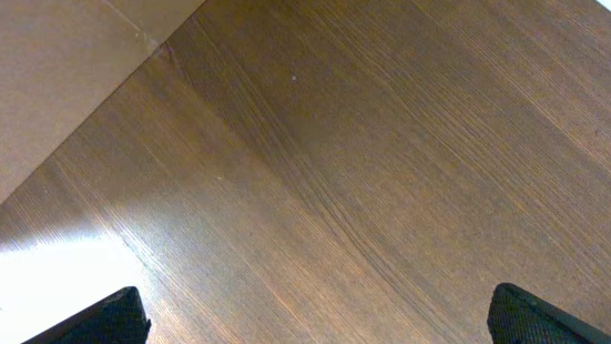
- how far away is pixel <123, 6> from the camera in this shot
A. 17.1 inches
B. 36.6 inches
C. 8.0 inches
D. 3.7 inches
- A
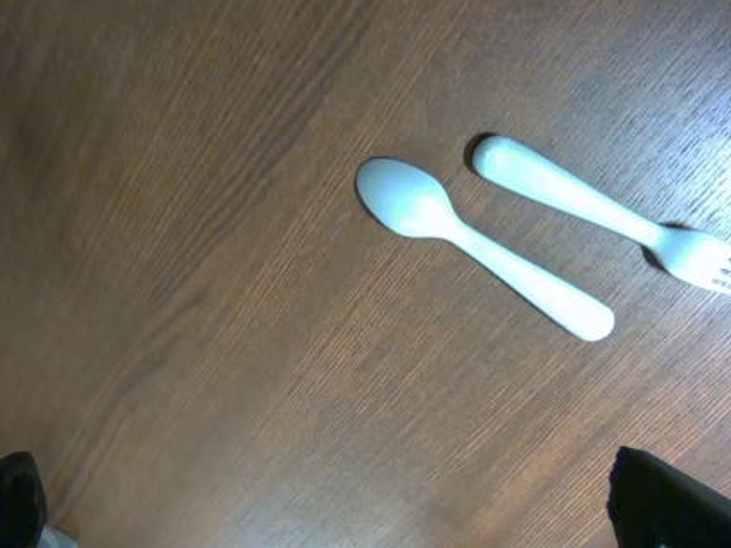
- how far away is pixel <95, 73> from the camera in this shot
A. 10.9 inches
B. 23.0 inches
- A
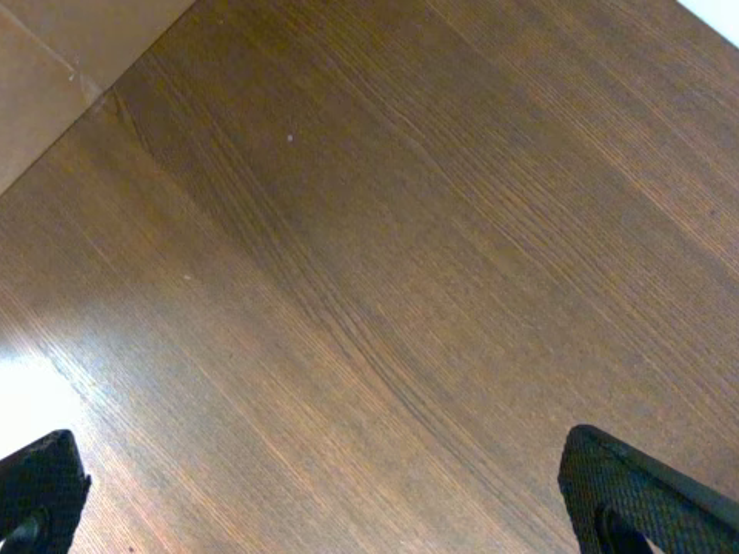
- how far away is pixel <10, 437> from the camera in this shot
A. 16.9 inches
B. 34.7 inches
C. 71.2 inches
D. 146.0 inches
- A
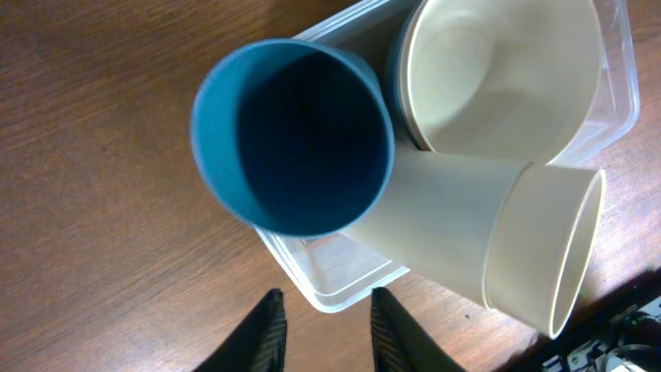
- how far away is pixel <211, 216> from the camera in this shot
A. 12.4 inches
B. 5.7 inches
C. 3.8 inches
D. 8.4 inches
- A
